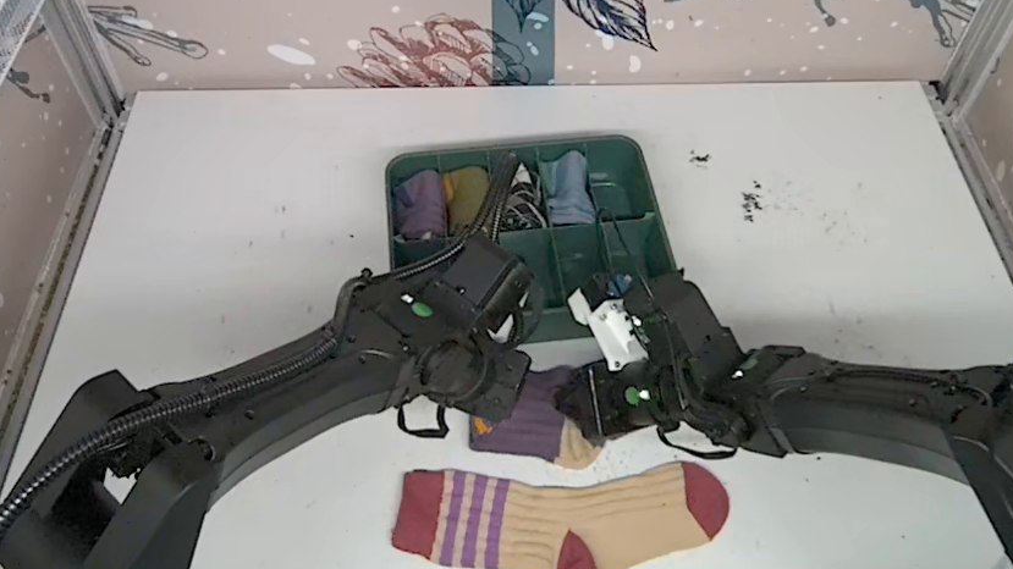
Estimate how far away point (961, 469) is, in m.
0.487
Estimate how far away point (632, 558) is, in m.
0.835
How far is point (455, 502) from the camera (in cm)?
86.2
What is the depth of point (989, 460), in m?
0.470
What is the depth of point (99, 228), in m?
1.100
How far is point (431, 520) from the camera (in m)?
0.851
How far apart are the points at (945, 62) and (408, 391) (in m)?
0.973
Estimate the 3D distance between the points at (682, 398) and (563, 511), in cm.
21.9
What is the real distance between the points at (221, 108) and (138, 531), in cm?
87.4
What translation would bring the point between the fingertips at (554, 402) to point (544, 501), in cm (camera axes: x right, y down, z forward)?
-1.2, 8.7, -3.6
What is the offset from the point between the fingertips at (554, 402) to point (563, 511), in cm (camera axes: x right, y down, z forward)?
0.7, 9.5, -3.9
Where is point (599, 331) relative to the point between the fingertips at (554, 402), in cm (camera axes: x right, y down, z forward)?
3.9, -8.2, -5.7
